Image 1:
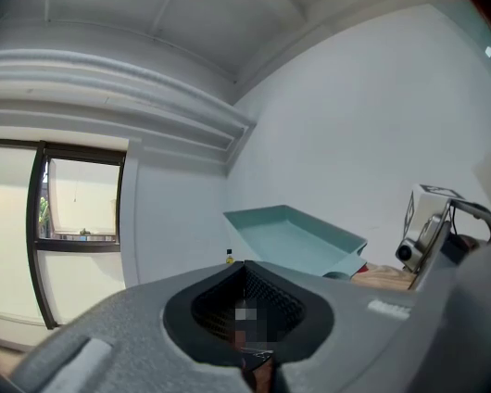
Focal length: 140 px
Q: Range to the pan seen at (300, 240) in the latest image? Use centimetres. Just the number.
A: 24.3
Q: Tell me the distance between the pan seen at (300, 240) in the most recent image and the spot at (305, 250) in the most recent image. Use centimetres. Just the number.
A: 3.0
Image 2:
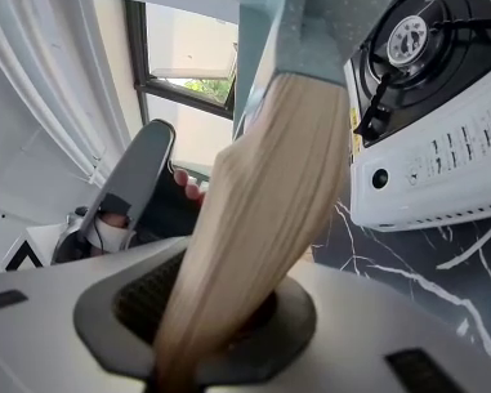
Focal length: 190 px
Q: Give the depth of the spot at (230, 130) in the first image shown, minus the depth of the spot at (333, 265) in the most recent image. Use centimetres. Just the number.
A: 100.3
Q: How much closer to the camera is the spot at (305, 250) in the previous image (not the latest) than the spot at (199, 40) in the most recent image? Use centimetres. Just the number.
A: 86.1
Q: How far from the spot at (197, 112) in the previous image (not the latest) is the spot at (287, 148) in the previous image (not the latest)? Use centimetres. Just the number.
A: 83.4
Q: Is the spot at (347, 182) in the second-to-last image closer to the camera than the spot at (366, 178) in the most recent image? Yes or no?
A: No.
